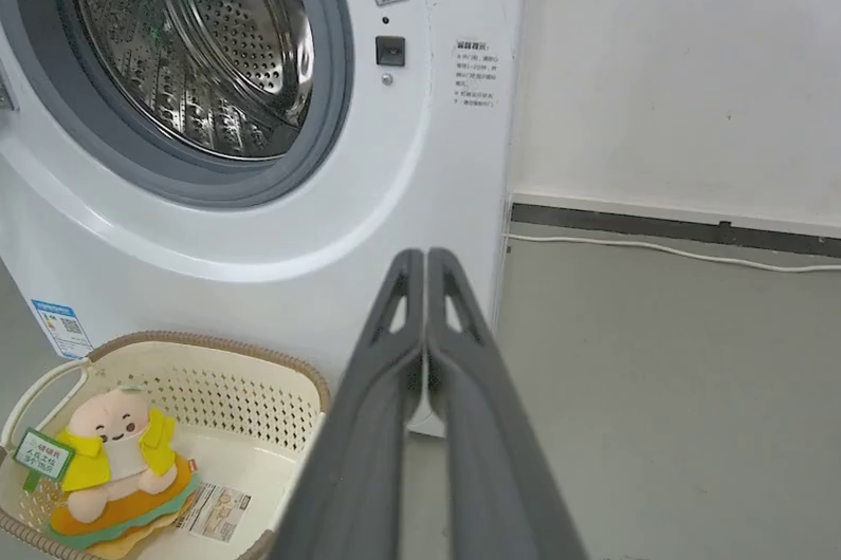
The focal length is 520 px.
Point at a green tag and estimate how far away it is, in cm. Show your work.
Pixel: (41, 453)
Edges: (14, 452), (61, 475)
Apparent size = sqrt((61 - 14)^2 + (475 - 452)^2) = 52 px
Real size: about 5.1 cm
Distance = focal length * real size / apparent size = 520 * 5.1 / 52 = 51.0 cm
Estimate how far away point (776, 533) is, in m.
0.543
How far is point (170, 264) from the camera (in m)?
0.563
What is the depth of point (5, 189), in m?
0.557
